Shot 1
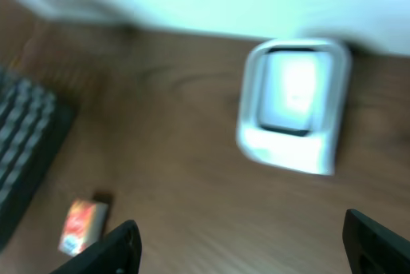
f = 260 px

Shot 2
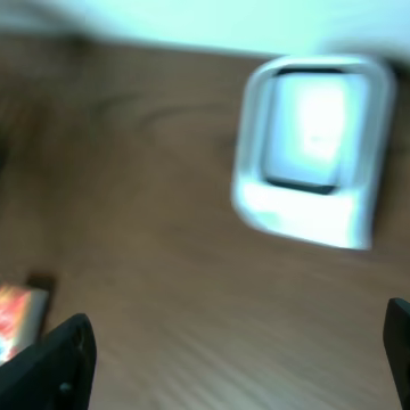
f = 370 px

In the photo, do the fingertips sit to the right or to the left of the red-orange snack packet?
Right
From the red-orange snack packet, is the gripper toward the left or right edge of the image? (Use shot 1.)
Right
